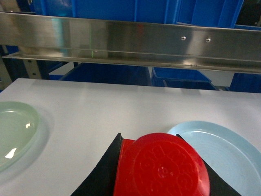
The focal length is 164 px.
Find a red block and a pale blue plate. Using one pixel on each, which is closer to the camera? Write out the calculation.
Red block: at (161, 167), depth ≈ 6.2 cm
Pale blue plate: at (230, 151), depth ≈ 31.0 cm
Depths: 6.2 < 31.0
Answer: red block
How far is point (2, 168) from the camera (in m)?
0.256
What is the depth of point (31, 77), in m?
0.586
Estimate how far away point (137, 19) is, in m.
0.355
